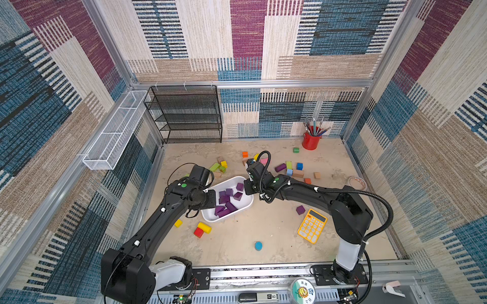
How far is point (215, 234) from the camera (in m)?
0.86
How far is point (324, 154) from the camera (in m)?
1.15
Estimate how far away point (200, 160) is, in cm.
113.9
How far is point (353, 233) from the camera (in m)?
0.48
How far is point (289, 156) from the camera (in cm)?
116.0
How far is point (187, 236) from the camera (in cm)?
85.6
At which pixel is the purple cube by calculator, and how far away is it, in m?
(300, 211), 0.907 m
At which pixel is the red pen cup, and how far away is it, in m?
(310, 143), 1.168 m
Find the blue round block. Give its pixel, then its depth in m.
(258, 245), 0.813 m
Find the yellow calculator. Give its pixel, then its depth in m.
(311, 228), 0.862 m
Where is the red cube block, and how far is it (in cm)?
(198, 232), 85.9 cm
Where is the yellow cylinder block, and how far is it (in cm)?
(208, 229), 85.5 cm
